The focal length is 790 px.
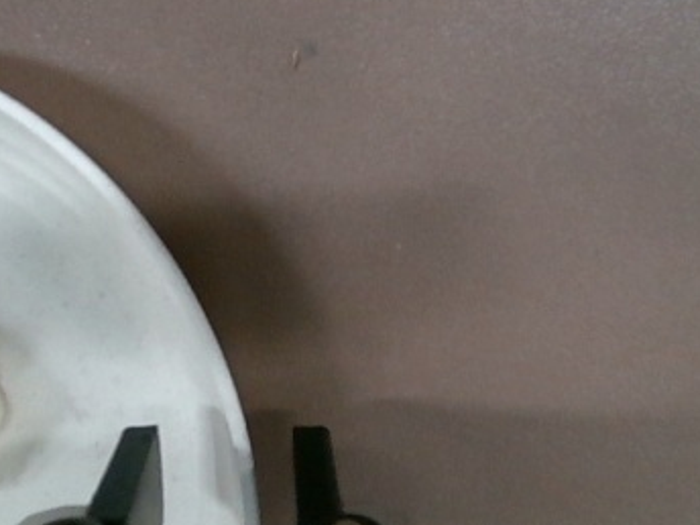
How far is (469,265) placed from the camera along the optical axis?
0.532 feet

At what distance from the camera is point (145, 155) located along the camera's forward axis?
163mm

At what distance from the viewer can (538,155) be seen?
156 mm

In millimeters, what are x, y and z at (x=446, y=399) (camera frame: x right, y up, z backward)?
(19, -28, -168)

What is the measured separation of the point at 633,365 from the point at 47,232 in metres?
0.123

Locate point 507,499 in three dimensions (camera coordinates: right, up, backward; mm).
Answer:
(32, -49, -171)

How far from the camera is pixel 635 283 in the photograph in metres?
0.160

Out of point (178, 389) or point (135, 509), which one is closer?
point (135, 509)

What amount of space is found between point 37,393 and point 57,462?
1.7cm

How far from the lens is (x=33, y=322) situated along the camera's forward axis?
0.171 meters

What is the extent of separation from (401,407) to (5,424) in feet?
0.294

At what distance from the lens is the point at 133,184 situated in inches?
6.50

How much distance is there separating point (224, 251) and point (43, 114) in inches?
1.95

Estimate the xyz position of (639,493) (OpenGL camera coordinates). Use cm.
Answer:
(5.8, -4.6, -16.8)

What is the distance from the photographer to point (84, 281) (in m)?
0.166

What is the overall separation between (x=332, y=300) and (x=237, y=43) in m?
0.057

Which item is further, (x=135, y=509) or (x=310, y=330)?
(x=310, y=330)

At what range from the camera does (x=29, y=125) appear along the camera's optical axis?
14.4cm

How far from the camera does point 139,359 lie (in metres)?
0.169
